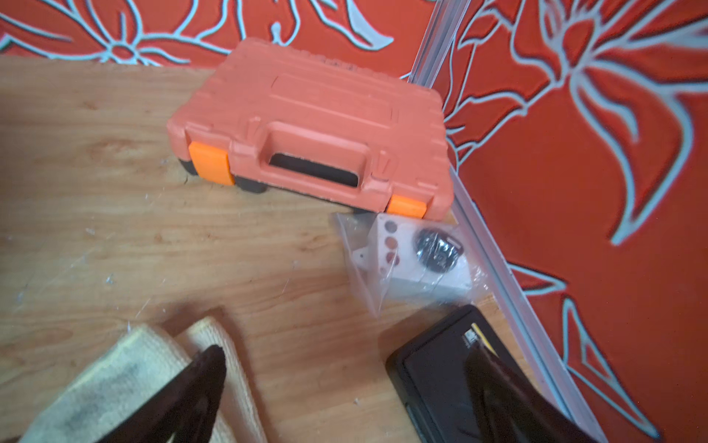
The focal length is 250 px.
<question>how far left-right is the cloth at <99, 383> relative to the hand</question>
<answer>Approximately 5.6 in to the left.</answer>
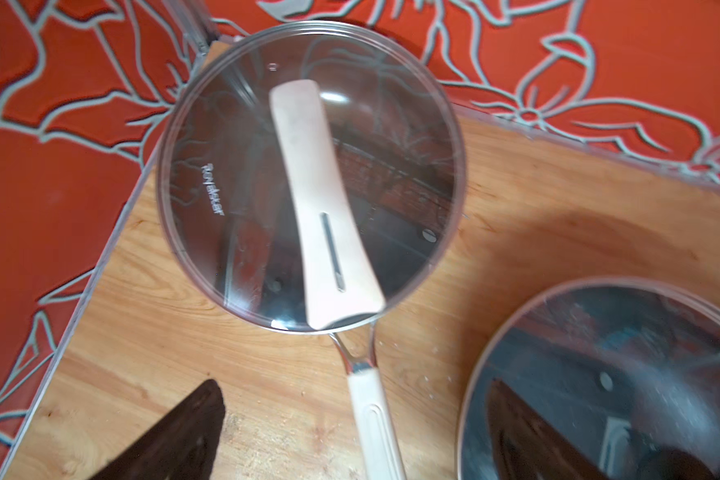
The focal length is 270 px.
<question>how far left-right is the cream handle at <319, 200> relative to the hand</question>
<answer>Approximately 0.9 in to the left.</answer>
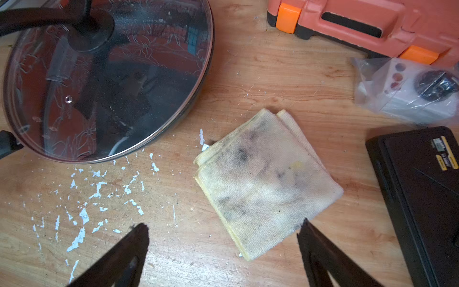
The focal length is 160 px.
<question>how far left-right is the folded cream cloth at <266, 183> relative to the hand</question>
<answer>Approximately 2.3 in to the right.</answer>
